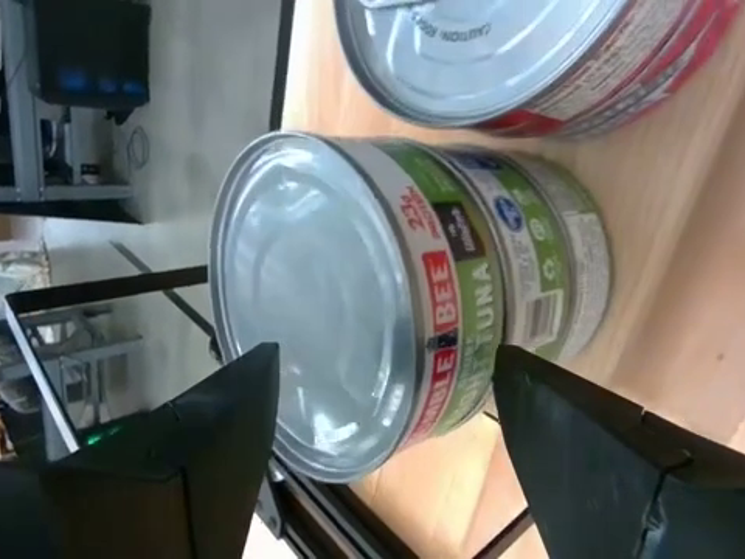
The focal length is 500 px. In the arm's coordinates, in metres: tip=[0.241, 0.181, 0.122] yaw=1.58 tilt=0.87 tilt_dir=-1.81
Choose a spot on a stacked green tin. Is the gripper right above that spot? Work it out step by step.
Stacked green tin: at (461, 280)
Spot straight below the gripper: (387, 371)
Offset right in the picture ≈ 0.012 m
Offset up in the picture ≈ 0.020 m
Picture right, in the arm's axes = (cos(yaw), sin(yaw)) = (cos(1.58), sin(1.58)) = (-0.009, 1.000)
Picture up, in the arm's axes = (-sin(yaw), cos(yaw)) = (-1.000, -0.009)
Move = offset right × picture right + offset up × picture up = 0.012 × (-0.009, 1.000) + 0.020 × (-1.000, -0.009) = (-0.020, 0.012) m
Target = tip + move = (0.241, 0.181) + (-0.020, 0.012) = (0.221, 0.193) m
Length of the move = √((-0.020)² + 0.012²) = 0.023 m
Lined up (within 0.02 m)? 0.023 ≥ 0.02, so no
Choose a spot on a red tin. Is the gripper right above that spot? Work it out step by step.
Red tin: at (539, 64)
Spot straight below the gripper: (387, 371)
Offset right in the picture ≈ 0.018 m
Offset up in the picture ≈ 0.064 m
Picture right, in the arm's axes = (cos(yaw), sin(yaw)) = (cos(1.58), sin(1.58)) = (-0.009, 1.000)
Picture up, in the arm's axes = (-sin(yaw), cos(yaw)) = (-1.000, -0.009)
Move = offset right × picture right + offset up × picture up = 0.018 × (-0.009, 1.000) + 0.064 × (-1.000, -0.009) = (-0.064, 0.017) m
Target = tip + move = (0.241, 0.181) + (-0.064, 0.017) = (0.177, 0.198) m
Length of the move = √((-0.064)² + 0.017²) = 0.066 m
Lined up (within 0.02 m)? 0.066 ≥ 0.02, so no
